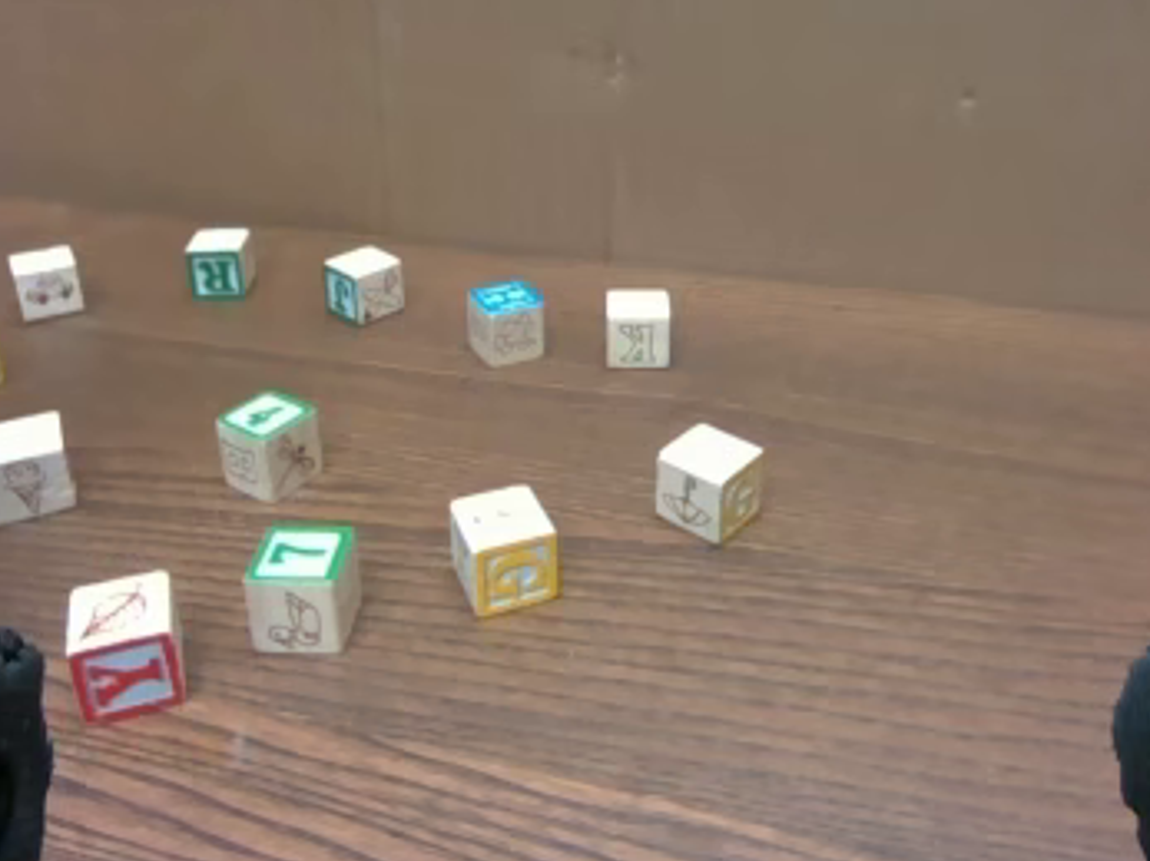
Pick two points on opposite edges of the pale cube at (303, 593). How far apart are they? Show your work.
Actual size ≈ 4.1 cm
Edges: (303, 524), (303, 650)
Size in the image = 650 - 524 = 126 px
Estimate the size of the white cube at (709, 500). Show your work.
Actual size ≈ 4.3 cm
Edges: (709, 428), (709, 541)
Size in the image = 541 - 428 = 113 px
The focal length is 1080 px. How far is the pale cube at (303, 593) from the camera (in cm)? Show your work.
Depth = focal length * actual size / size in the image = 1080 * 4.1 / 126 = 35.1 cm
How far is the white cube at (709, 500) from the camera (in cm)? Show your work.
Depth = focal length * actual size / size in the image = 1080 * 4.3 / 113 = 41.1 cm
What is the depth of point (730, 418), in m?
0.492
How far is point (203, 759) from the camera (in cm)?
31.5
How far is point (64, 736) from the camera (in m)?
0.323
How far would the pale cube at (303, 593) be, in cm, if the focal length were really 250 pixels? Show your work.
Depth = focal length * actual size / size in the image = 250 * 4.1 / 126 = 8.1 cm
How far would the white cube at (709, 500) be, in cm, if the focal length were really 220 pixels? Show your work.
Depth = focal length * actual size / size in the image = 220 * 4.3 / 113 = 8.4 cm
